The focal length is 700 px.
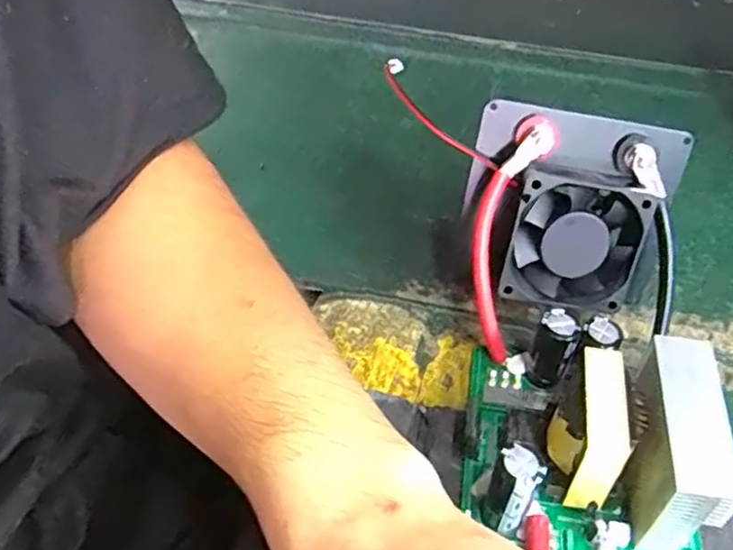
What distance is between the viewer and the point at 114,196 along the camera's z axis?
0.284 metres

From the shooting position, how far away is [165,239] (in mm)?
282

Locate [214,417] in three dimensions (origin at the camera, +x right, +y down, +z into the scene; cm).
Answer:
(-5.3, 4.9, 24.9)

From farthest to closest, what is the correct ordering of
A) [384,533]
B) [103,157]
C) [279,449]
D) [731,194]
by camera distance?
[731,194], [103,157], [279,449], [384,533]

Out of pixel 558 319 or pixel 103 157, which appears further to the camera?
pixel 558 319

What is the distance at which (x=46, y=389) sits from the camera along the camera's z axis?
0.333 metres

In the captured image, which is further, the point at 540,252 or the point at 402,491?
the point at 540,252

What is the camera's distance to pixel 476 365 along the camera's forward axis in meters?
0.332

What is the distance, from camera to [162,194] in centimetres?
29.2

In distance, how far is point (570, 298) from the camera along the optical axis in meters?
0.321

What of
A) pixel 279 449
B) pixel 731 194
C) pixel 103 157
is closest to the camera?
pixel 279 449

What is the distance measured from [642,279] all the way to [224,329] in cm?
21.3

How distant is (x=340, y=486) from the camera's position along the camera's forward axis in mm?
219

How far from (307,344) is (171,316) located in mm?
54

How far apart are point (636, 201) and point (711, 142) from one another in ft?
0.687

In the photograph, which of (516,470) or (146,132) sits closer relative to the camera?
(516,470)

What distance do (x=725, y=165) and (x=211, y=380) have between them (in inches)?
14.29

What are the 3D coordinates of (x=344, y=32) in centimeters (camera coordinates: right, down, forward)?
(-1.6, -18.7, 54.4)

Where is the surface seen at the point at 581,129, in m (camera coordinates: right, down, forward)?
(0.097, -0.066, 0.311)

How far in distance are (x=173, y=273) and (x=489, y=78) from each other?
314 mm

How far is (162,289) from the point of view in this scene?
0.275 meters

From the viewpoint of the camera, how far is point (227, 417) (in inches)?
9.62

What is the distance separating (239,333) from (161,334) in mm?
34
